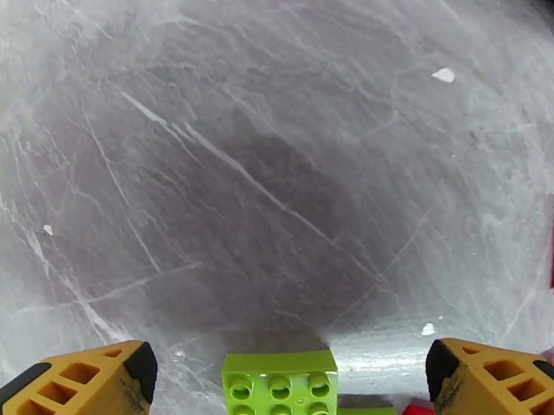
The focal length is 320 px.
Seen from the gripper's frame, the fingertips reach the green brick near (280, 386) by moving one centimetre to the left, three centimetres down and one centimetre forward.
